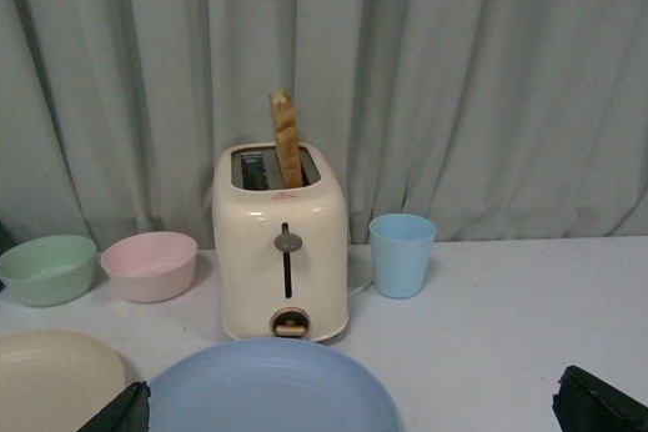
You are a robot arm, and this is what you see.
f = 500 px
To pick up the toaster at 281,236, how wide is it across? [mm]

126

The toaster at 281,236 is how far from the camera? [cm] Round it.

44

